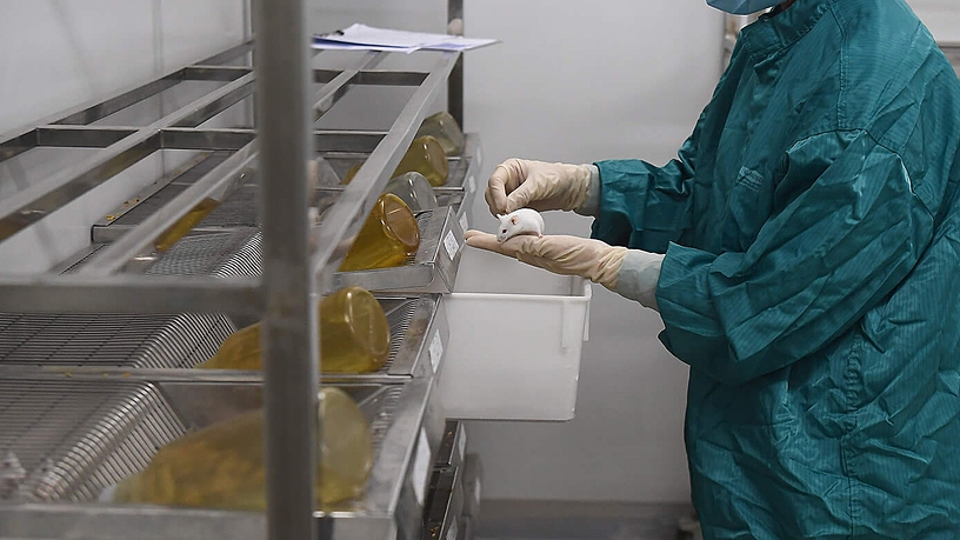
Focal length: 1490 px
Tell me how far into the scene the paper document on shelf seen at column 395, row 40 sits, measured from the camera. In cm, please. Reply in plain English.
The camera sees the paper document on shelf seen at column 395, row 40 at a depth of 195.0cm.
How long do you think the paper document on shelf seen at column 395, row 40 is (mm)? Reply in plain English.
Physically, the paper document on shelf seen at column 395, row 40 is about 236mm in length.
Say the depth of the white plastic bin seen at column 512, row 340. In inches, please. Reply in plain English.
The depth of the white plastic bin seen at column 512, row 340 is 68.7in.
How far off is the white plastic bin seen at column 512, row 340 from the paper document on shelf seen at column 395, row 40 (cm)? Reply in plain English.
In the real scene, the paper document on shelf seen at column 395, row 40 and the white plastic bin seen at column 512, row 340 are separated by 45.4cm, point to point.
